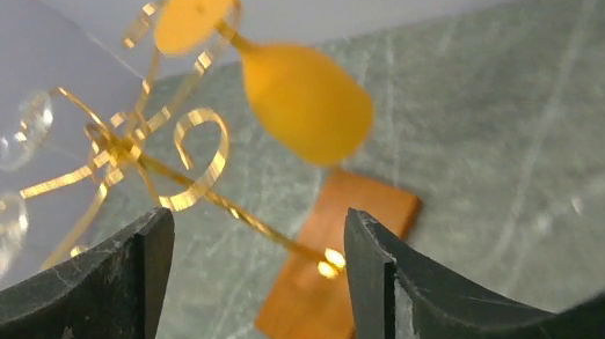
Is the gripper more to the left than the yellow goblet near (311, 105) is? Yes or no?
yes
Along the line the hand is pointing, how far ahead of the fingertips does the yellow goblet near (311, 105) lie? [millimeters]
about 183 millimeters
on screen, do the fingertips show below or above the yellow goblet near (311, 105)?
below
